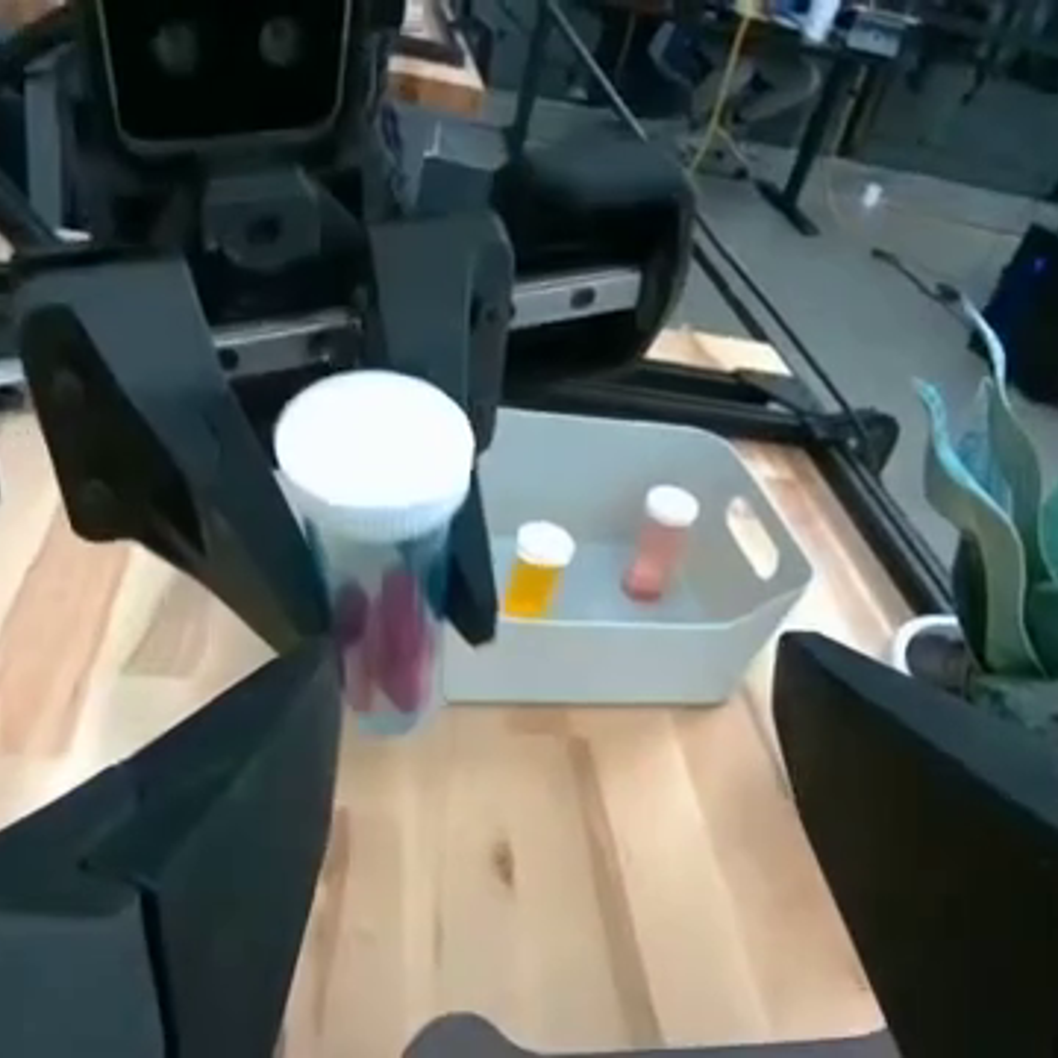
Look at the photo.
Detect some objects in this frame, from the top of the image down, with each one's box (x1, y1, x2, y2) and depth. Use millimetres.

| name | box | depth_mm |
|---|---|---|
| gray plastic bin | [447, 411, 811, 705] | 489 |
| pink bottle | [623, 485, 699, 602] | 488 |

